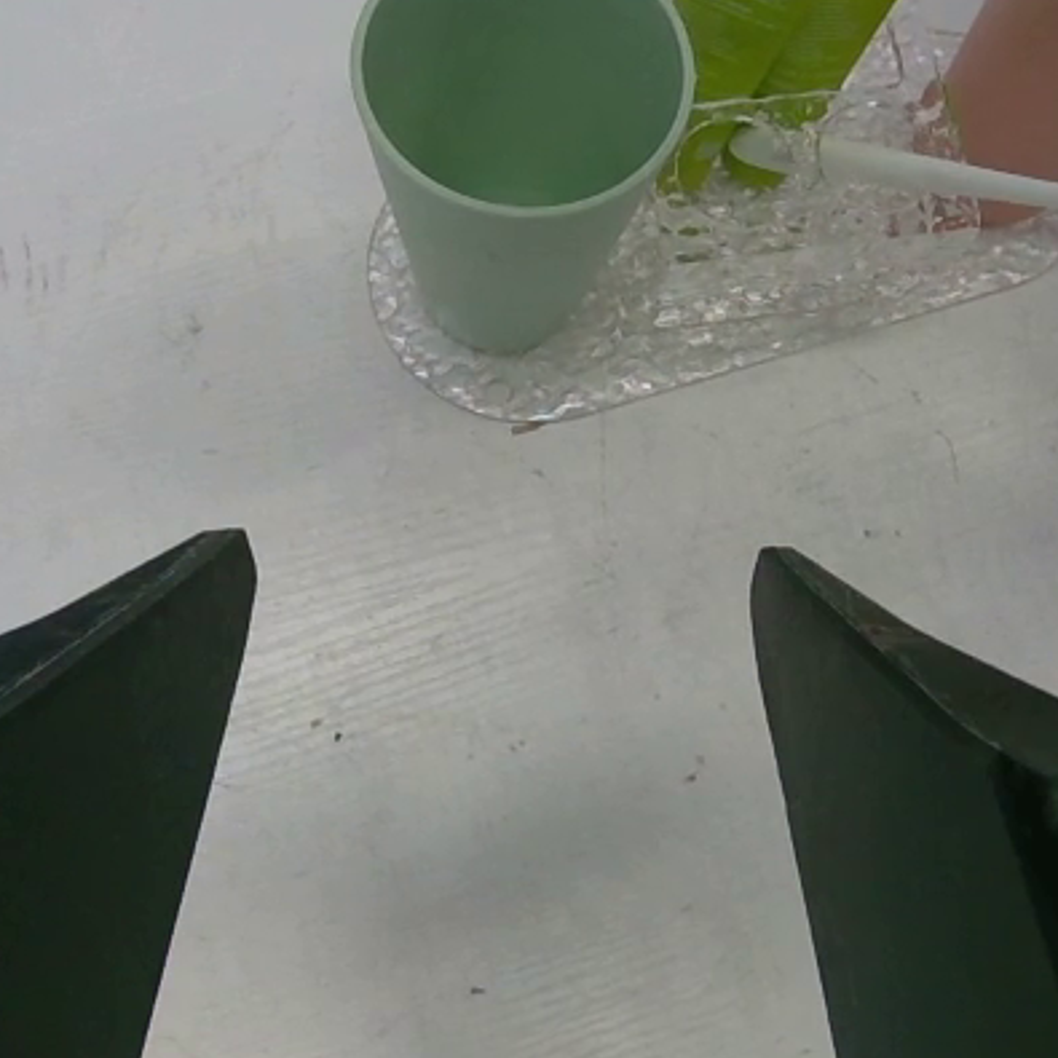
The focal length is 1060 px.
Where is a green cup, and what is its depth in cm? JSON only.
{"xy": [523, 62], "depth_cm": 32.0}
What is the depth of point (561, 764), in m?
0.349
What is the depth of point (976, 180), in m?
0.283
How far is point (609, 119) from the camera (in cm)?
32.2
